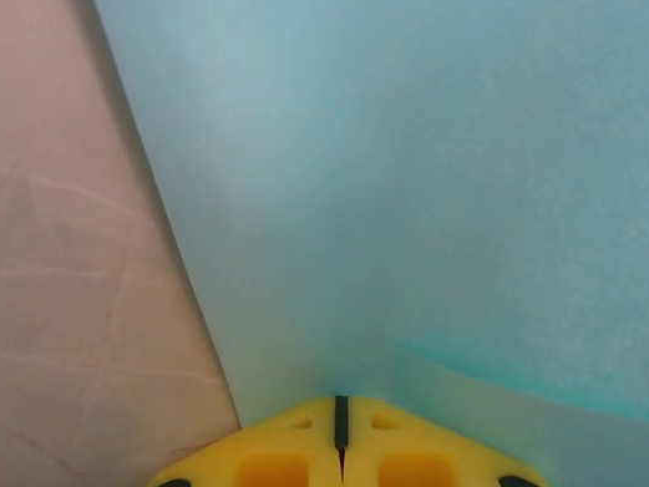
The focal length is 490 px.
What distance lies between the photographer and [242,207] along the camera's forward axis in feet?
0.21

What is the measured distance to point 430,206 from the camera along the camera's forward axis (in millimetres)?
72

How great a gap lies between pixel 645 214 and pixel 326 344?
0.162 ft

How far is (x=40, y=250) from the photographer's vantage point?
0.05 m

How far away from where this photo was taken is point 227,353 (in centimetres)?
7.2

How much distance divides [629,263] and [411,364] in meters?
0.04

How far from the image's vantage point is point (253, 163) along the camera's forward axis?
0.205 feet

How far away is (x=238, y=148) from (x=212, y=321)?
0.95 inches

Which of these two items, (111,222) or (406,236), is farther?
(406,236)

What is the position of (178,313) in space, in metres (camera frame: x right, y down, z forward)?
(-0.019, 0.009, 0.064)

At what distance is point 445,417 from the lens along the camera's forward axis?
0.249 ft

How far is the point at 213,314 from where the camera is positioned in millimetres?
68

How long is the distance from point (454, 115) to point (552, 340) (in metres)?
0.03

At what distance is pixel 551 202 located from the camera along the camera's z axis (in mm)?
65

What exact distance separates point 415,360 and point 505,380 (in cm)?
1.4

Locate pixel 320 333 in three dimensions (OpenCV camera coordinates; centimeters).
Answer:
(-0.1, 1.4, 7.9)

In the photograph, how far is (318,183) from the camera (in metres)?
0.07

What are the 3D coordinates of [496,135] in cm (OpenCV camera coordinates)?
(2.4, -1.5, 6.6)

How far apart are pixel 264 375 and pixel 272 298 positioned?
0.01 metres
